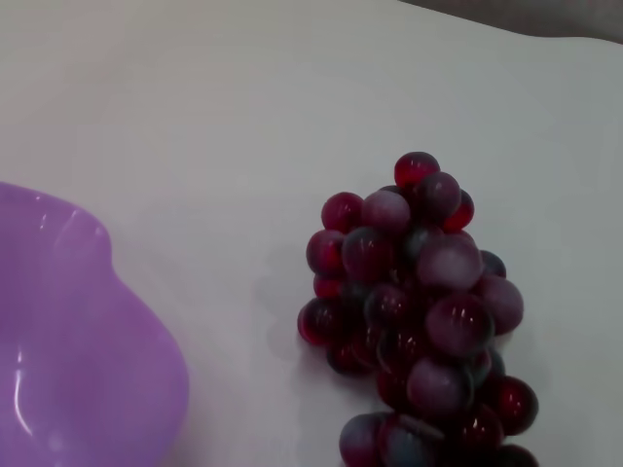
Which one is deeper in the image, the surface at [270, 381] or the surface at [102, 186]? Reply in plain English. Comparing the surface at [102, 186] with the surface at [270, 381], the object at greater depth is the surface at [102, 186].
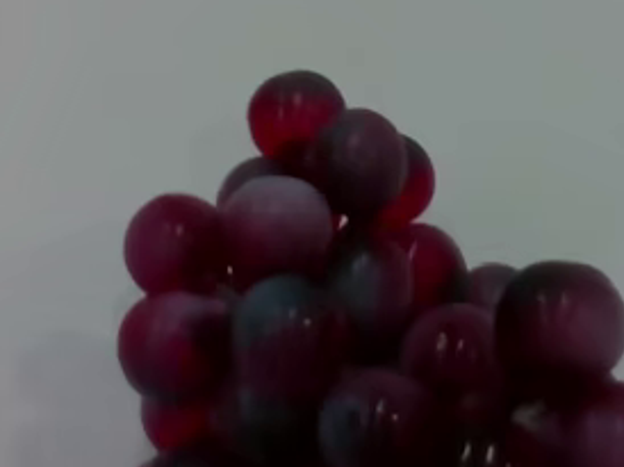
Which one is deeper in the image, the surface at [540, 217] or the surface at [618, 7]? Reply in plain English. Comparing the surface at [618, 7] with the surface at [540, 217], the object at greater depth is the surface at [618, 7].
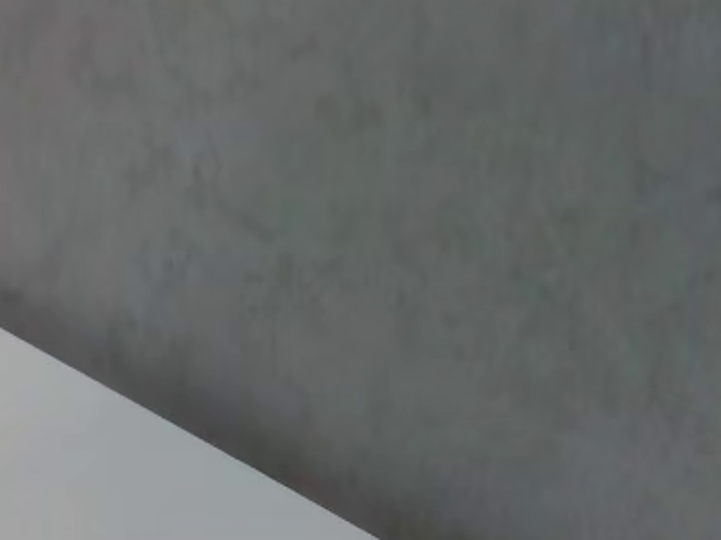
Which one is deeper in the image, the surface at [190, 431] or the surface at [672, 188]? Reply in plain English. Comparing the surface at [672, 188] with the surface at [190, 431], the object at greater depth is the surface at [190, 431].
